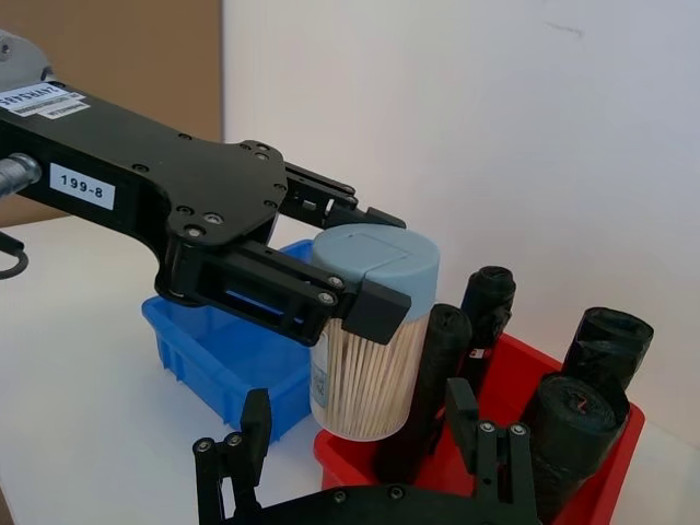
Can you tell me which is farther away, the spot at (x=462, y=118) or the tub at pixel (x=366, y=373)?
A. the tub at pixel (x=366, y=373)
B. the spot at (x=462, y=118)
B.
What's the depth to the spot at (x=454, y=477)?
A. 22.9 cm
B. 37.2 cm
B.
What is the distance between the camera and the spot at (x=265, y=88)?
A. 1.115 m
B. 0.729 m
B.
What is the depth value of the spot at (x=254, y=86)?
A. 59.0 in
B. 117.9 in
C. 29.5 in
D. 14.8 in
C.
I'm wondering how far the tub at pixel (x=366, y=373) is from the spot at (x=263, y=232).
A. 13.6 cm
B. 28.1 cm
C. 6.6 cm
C.
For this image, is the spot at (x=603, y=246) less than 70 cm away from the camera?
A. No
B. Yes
B.
